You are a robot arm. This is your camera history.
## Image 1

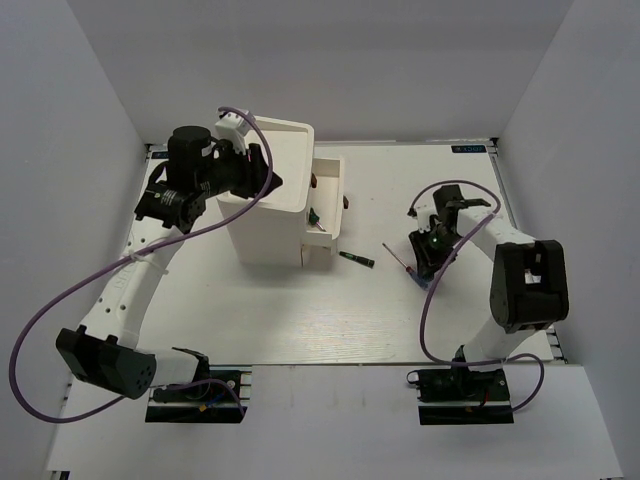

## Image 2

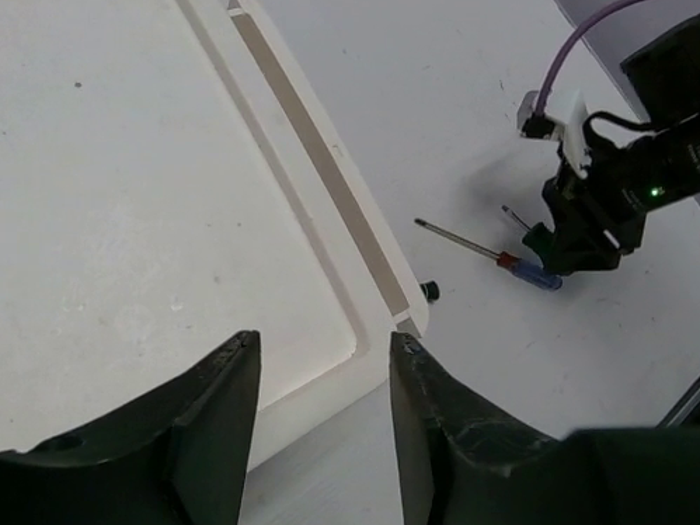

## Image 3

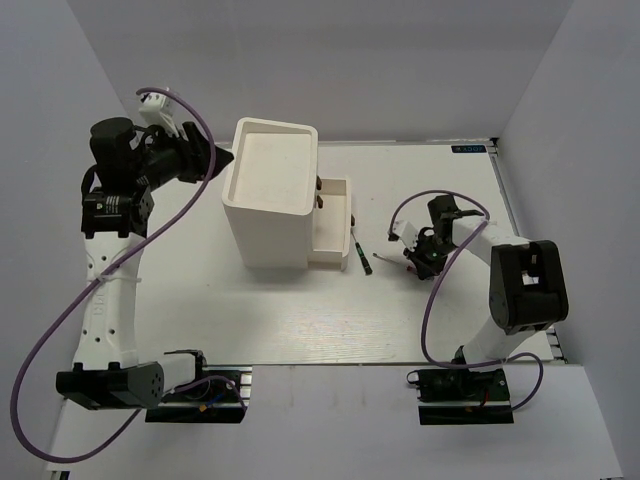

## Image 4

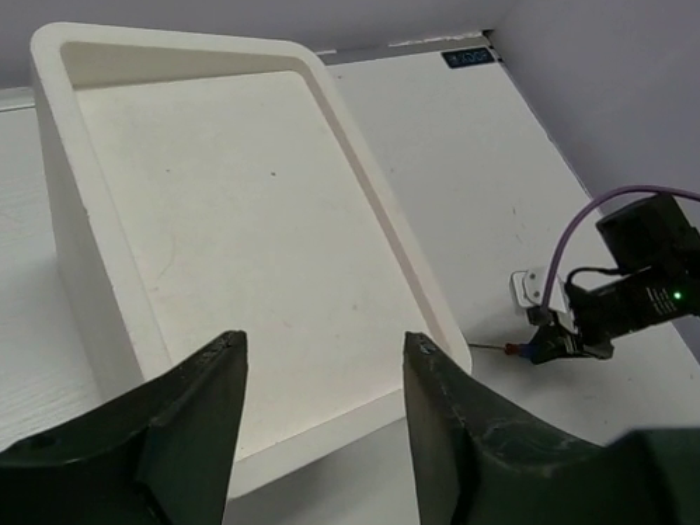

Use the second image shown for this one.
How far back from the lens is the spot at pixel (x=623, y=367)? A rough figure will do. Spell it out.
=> fifty-nine centimetres
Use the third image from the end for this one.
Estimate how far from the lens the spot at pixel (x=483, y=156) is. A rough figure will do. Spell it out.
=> sixty-one centimetres
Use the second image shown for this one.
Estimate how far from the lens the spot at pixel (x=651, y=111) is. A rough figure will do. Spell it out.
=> forty-one centimetres
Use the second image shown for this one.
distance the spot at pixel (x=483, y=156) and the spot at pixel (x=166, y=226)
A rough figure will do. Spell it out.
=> forty-six centimetres
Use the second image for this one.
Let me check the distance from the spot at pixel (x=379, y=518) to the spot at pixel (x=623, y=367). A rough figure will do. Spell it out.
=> thirty-two centimetres
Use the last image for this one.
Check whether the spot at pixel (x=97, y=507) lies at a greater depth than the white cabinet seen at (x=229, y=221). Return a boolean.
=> false
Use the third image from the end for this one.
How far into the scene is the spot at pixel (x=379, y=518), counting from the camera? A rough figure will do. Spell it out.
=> forty-six centimetres
